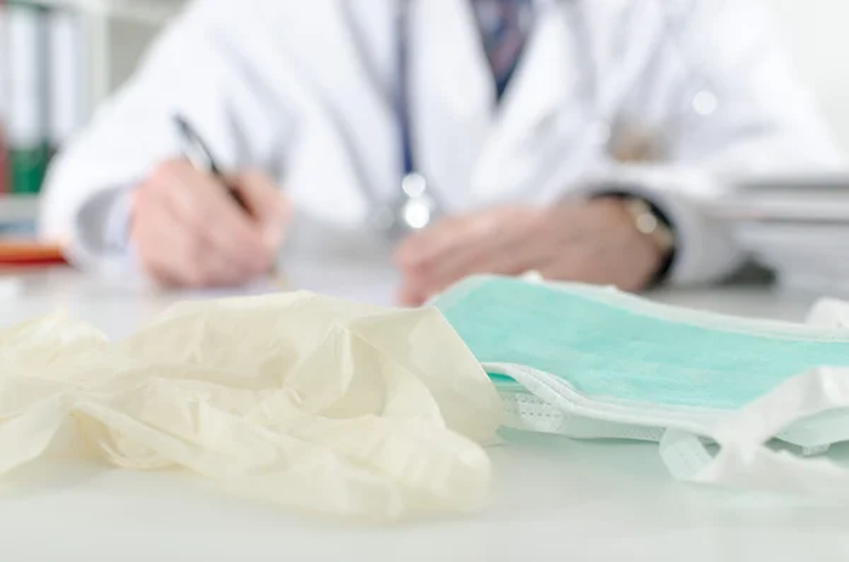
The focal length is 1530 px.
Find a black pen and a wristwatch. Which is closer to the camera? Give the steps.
Black pen: pixel (204, 157), depth ≈ 100.9 cm
Wristwatch: pixel (653, 231), depth ≈ 87.6 cm
Depths: 87.6 < 100.9
Answer: wristwatch
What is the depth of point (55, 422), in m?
0.489
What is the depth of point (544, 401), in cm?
51.0
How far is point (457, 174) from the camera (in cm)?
113.7
